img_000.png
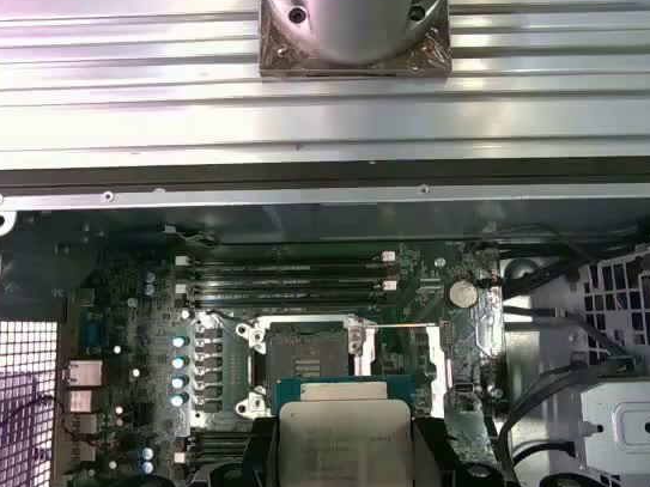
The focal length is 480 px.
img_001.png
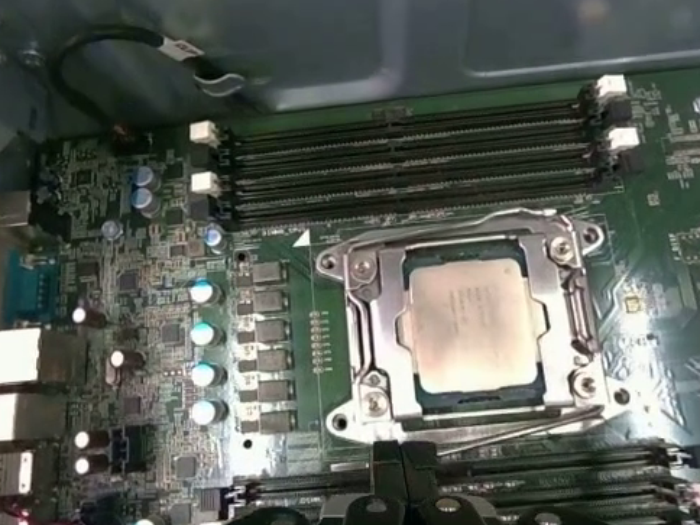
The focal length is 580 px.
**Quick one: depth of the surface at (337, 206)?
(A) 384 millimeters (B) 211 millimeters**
(B) 211 millimeters

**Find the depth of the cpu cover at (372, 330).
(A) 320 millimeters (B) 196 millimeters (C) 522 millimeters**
(B) 196 millimeters

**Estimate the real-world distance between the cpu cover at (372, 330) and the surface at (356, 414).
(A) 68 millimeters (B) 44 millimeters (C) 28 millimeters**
(C) 28 millimeters

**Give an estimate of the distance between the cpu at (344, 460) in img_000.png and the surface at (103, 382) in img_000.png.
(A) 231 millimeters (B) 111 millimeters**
(A) 231 millimeters

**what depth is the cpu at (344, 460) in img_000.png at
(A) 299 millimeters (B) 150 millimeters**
(B) 150 millimeters

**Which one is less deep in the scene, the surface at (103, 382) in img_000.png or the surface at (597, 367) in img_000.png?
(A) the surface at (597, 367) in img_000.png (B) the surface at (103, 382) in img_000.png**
(A) the surface at (597, 367) in img_000.png

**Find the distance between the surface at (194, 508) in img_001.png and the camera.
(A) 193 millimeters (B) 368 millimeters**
(A) 193 millimeters

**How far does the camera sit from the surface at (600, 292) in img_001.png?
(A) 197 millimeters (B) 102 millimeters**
(A) 197 millimeters

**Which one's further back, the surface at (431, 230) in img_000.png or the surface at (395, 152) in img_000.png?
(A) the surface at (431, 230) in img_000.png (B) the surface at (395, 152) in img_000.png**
(B) the surface at (395, 152) in img_000.png

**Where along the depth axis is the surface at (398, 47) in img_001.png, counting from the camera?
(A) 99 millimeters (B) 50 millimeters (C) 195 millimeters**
(C) 195 millimeters

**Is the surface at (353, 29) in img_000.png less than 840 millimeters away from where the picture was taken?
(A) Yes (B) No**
(A) Yes

